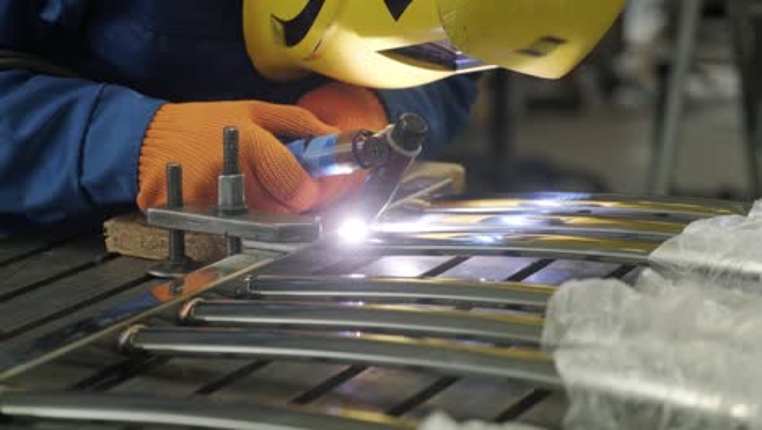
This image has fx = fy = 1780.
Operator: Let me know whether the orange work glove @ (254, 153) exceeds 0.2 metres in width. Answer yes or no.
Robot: No.
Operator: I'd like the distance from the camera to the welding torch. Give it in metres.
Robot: 1.57
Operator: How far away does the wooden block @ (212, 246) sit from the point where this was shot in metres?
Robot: 1.62
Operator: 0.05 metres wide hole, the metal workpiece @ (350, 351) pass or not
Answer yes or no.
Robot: Yes.
